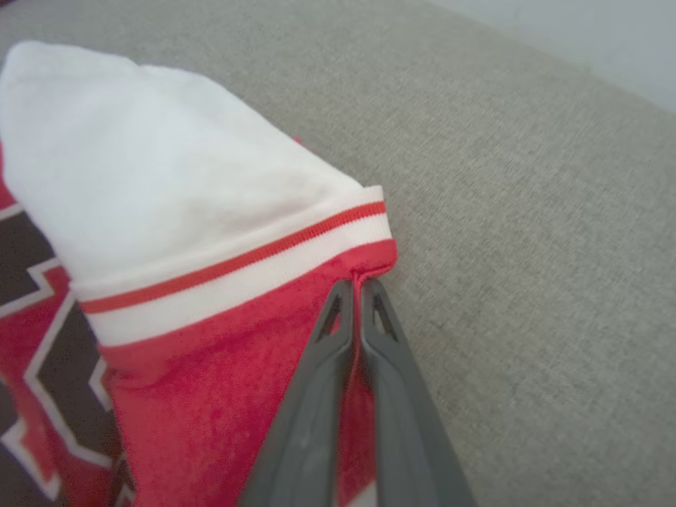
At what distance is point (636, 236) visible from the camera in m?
0.132

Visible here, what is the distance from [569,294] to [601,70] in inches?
12.25

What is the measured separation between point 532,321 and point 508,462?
47mm

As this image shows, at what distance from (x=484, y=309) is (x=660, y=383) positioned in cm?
6.5

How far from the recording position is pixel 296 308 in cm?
10.1

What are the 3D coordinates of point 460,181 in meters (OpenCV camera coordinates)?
(0.054, -0.032, 0.147)

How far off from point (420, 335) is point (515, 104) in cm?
13.5

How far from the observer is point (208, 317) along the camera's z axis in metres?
0.094

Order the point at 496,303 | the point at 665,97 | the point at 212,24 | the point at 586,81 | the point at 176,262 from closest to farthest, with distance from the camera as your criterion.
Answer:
the point at 176,262, the point at 496,303, the point at 586,81, the point at 212,24, the point at 665,97

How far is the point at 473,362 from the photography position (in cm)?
11.4

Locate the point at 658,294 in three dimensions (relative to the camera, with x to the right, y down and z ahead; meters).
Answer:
(0.124, 0.016, 0.120)

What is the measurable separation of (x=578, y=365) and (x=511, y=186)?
0.077 m

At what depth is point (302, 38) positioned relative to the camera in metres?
0.198

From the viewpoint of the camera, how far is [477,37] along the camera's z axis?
0.202 metres

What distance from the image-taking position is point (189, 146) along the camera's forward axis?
0.357ft

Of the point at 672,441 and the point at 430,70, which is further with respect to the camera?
the point at 430,70

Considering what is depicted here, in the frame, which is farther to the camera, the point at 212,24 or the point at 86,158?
the point at 212,24

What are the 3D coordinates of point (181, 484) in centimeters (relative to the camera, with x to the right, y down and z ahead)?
(-3.6, 5.4, 8.2)

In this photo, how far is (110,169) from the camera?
0.103 meters

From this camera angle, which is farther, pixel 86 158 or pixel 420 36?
pixel 420 36

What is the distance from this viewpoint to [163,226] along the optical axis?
0.098 metres

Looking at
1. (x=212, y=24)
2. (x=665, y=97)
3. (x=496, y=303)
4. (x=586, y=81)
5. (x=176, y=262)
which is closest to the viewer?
(x=176, y=262)

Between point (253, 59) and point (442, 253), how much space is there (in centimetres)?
14.7
